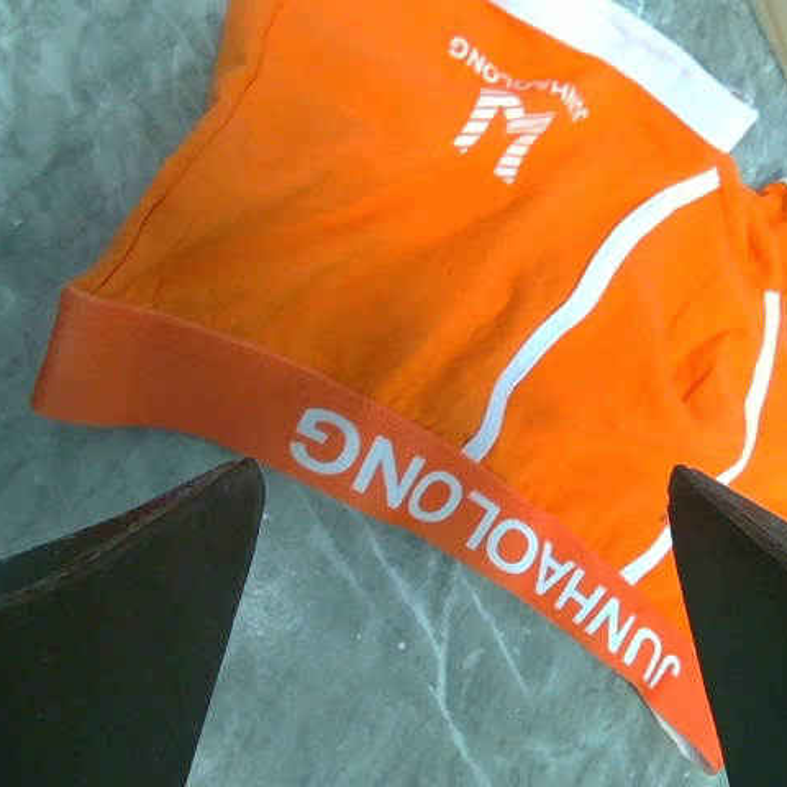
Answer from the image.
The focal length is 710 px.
[INFO] remaining stroke from the jaw tips to the underwear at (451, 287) (inches): 3
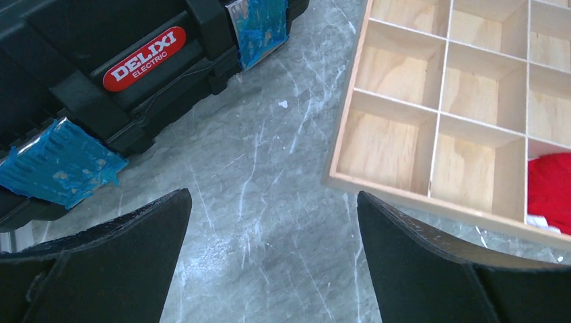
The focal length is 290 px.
[INFO] remaining stroke from the jaw tips to the black toolbox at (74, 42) (inches): 4
